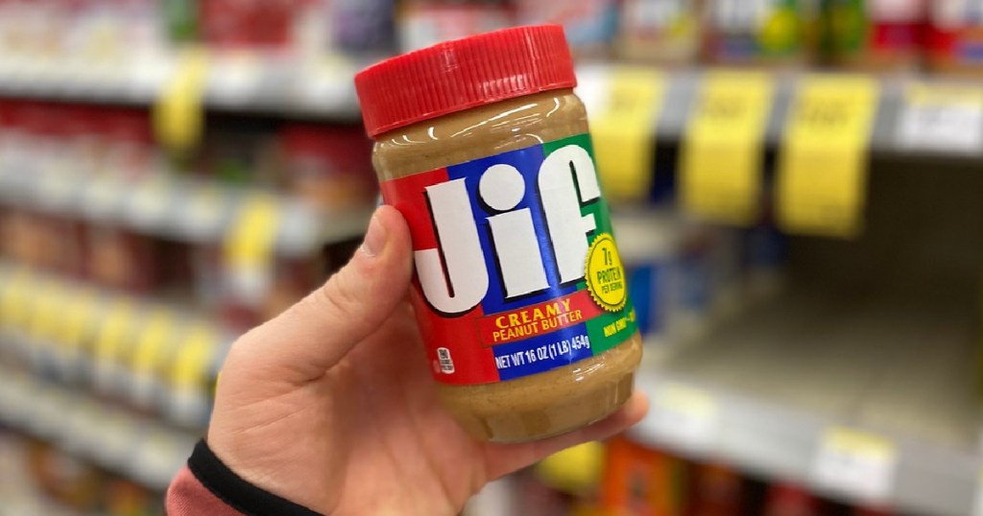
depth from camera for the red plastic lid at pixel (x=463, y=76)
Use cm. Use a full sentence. The red plastic lid at pixel (x=463, y=76) has a depth from the camera of 37.3 centimetres.
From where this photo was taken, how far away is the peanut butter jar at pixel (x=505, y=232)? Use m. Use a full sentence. From where the picture was taken, the peanut butter jar at pixel (x=505, y=232) is about 0.370 metres away.
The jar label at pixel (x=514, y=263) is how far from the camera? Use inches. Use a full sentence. The jar label at pixel (x=514, y=263) has a depth from the camera of 14.6 inches.
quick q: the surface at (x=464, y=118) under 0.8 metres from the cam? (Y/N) Y.
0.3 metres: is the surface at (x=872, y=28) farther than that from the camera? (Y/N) Y.
